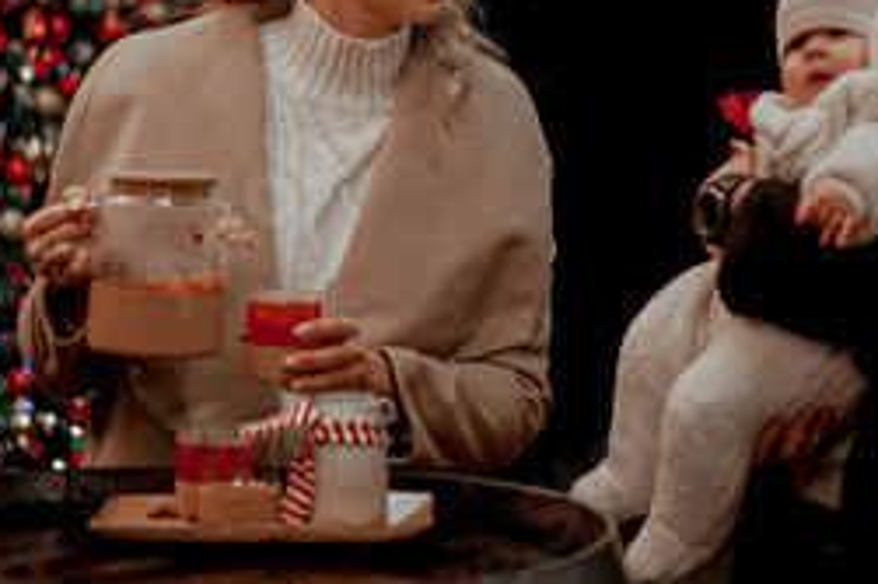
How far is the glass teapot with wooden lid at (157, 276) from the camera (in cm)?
188.3
